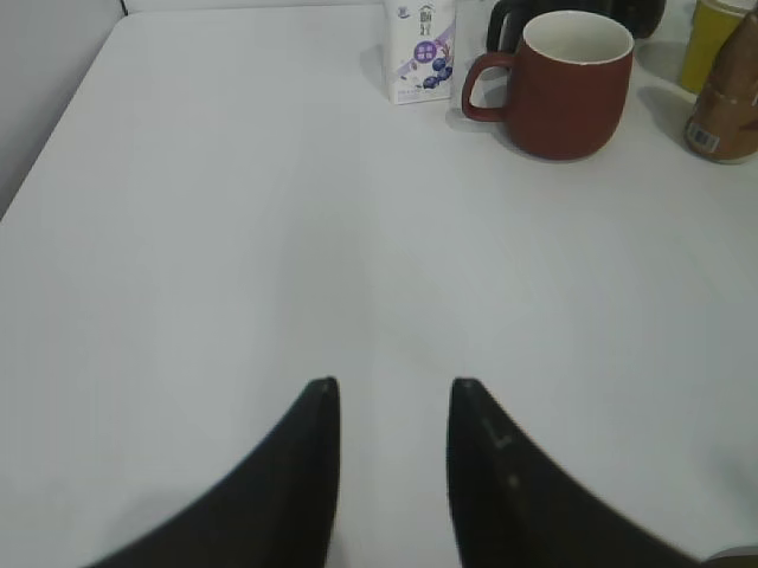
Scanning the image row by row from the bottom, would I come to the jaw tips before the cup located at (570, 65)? yes
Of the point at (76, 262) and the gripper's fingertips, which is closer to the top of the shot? the point at (76, 262)
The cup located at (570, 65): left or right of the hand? right
